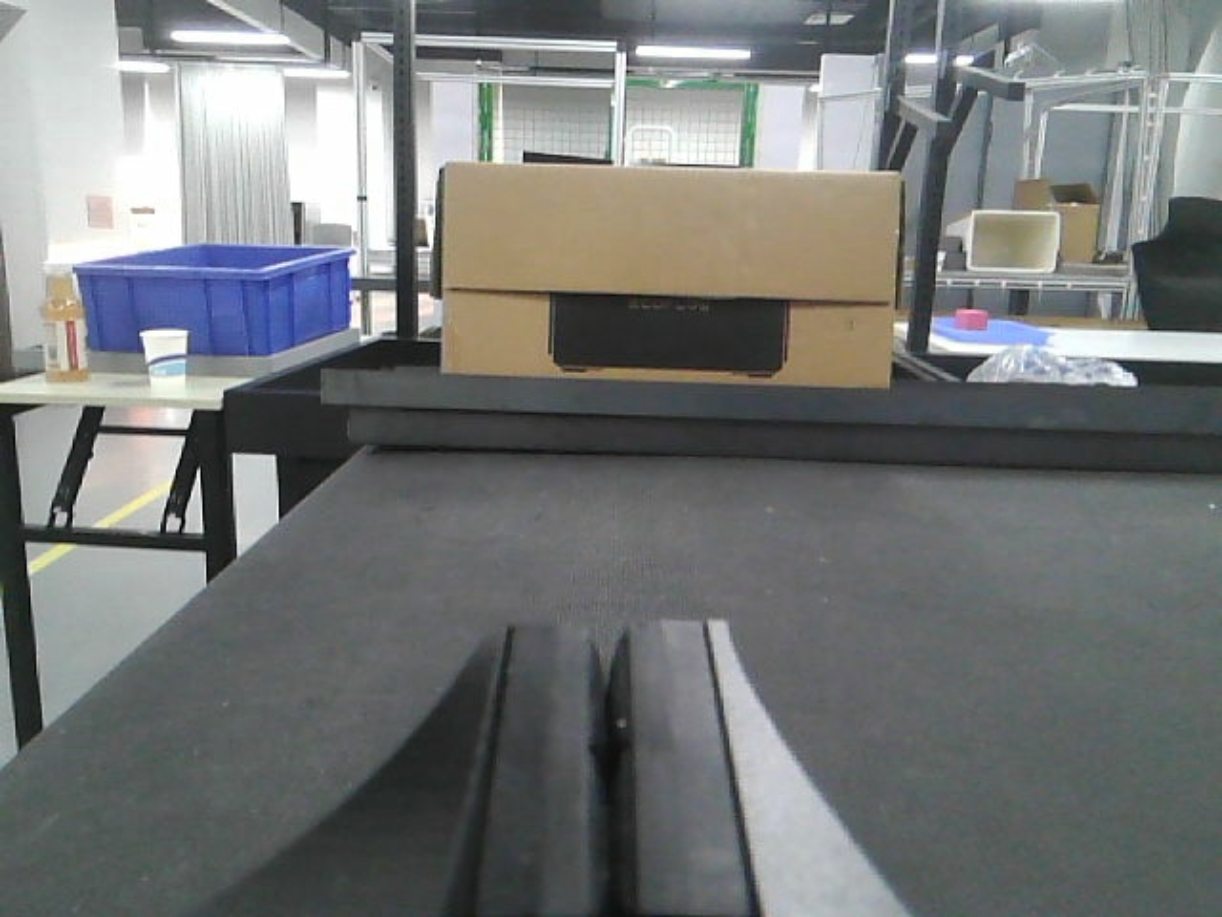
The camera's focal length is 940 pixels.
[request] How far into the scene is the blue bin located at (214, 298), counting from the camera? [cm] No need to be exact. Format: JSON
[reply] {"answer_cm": 149}
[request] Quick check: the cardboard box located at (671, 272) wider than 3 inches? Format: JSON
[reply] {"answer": true}
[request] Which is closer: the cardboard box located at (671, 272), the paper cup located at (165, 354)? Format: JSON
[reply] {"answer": "cardboard box"}
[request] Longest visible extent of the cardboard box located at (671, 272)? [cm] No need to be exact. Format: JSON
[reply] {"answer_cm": 46}
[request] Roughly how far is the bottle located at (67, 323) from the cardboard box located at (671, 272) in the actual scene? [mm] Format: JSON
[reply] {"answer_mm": 995}
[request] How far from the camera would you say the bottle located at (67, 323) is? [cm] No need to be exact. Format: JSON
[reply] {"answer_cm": 143}
